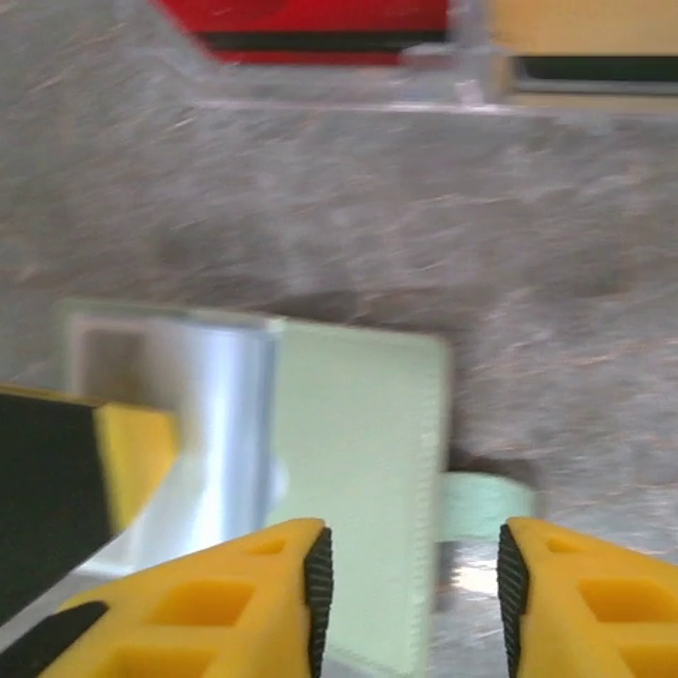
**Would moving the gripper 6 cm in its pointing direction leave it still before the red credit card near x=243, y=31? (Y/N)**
Y

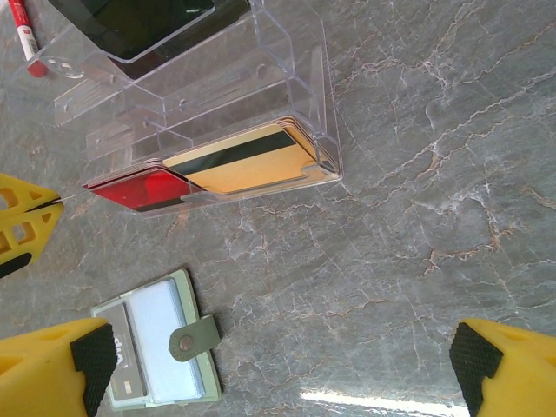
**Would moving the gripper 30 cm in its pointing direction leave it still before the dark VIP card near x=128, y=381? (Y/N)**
N

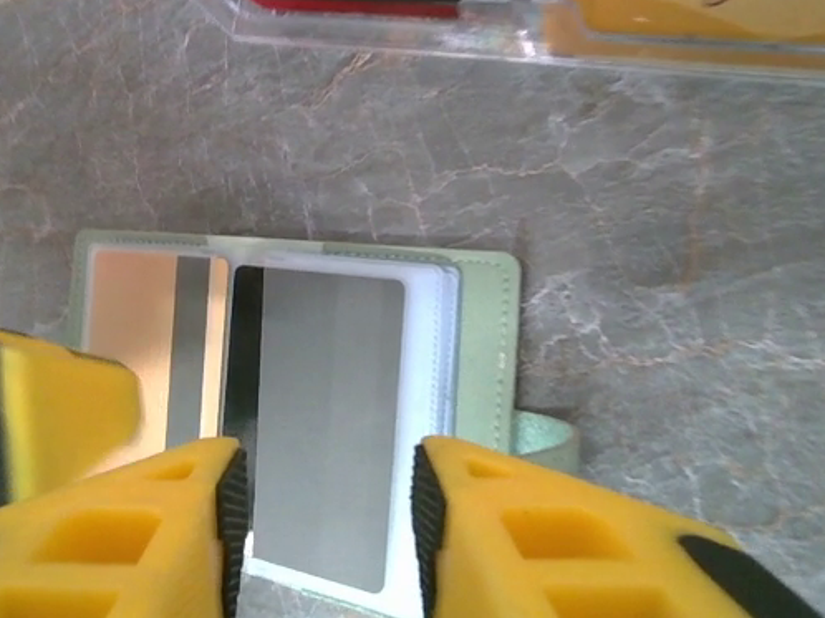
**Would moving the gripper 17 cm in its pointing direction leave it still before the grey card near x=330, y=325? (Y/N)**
N

